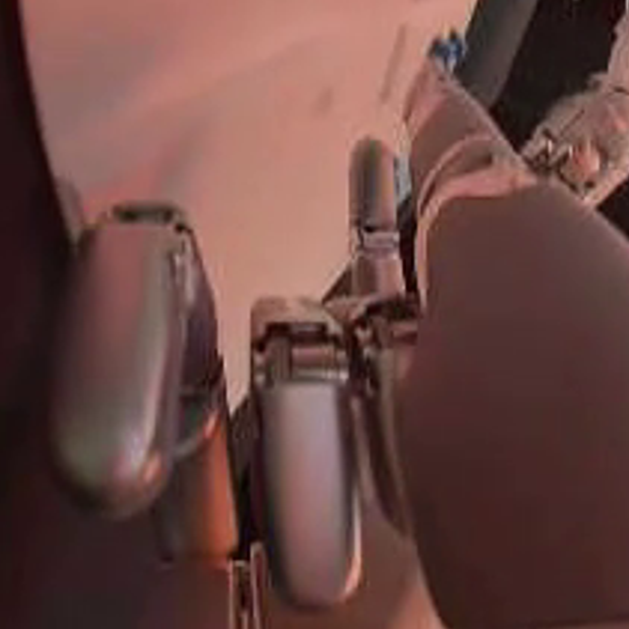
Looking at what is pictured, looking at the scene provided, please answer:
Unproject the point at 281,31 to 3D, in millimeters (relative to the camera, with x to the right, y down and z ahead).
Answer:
(-20, -97, 162)

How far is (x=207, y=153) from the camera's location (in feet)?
0.548

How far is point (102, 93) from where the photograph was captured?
0.373 ft

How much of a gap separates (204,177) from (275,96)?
1.82 inches

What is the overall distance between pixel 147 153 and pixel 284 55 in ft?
0.239

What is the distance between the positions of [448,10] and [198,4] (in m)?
0.254

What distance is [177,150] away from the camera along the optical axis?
0.152m

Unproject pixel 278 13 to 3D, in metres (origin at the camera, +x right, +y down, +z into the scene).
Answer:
(-0.021, -0.099, 0.154)

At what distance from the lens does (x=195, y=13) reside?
4.88 inches

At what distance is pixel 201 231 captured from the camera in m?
0.187

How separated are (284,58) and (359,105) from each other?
9.7cm

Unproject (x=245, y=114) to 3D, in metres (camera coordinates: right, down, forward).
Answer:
(-0.033, -0.069, 0.174)

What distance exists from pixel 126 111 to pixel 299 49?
90 millimetres

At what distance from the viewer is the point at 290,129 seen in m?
0.208

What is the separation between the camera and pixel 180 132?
0.488ft

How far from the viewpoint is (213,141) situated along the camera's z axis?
0.545 feet

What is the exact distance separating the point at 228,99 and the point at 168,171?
34 mm

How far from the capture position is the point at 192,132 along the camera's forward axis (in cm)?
15.4
